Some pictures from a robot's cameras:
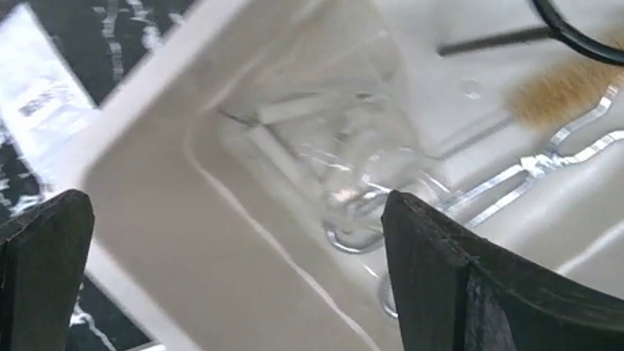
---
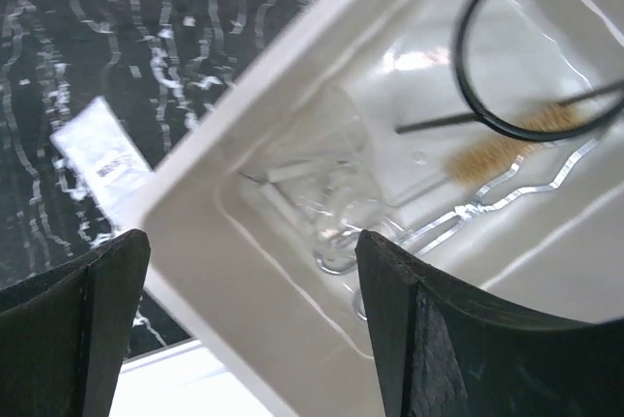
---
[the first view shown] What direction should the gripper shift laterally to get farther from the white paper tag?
right
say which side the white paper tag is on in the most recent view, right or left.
left
